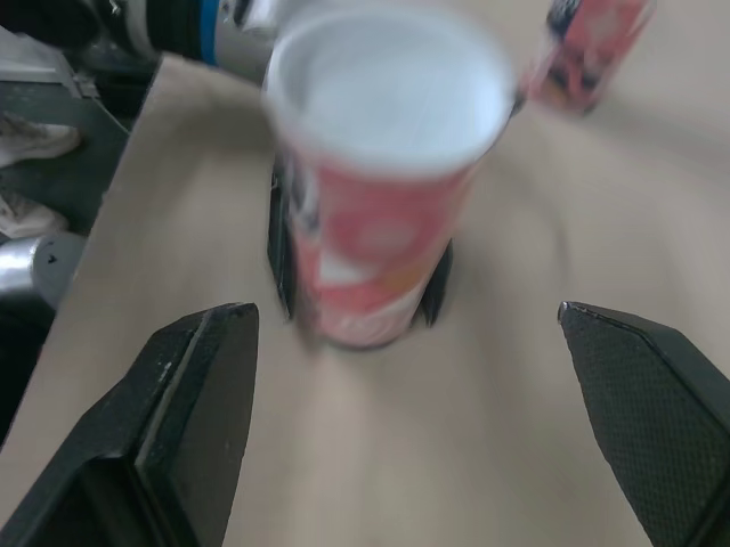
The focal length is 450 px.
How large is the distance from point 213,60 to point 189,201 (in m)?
0.09

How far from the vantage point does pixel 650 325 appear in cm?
7.6

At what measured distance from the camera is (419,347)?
0.24 meters

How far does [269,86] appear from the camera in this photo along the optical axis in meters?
0.13

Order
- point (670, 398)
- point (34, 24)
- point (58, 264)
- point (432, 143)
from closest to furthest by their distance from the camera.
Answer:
point (670, 398) → point (432, 143) → point (34, 24) → point (58, 264)

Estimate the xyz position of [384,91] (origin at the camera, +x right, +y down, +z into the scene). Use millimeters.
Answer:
(6, -59, 142)

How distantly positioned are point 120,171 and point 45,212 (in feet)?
3.02

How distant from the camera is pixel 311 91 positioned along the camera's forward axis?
0.451 ft

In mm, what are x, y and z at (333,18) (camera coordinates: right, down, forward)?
(-10, -82, 140)

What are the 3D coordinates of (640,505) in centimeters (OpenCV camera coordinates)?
(4.5, 3.7, 7.2)

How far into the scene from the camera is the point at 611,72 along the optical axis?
34.6 centimetres

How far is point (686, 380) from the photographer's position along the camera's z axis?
64mm

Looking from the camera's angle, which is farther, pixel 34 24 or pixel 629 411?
pixel 34 24

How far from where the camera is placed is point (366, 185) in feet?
0.41

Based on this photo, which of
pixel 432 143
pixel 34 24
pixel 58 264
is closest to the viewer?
pixel 432 143

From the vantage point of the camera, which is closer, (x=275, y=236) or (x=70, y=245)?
(x=275, y=236)

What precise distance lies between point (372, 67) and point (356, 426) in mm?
157

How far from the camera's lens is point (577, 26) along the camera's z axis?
1.044 ft

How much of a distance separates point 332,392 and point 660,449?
0.560 feet

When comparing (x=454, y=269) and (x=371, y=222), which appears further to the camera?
(x=454, y=269)

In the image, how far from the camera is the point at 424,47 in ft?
0.47

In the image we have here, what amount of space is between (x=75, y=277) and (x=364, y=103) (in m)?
0.20
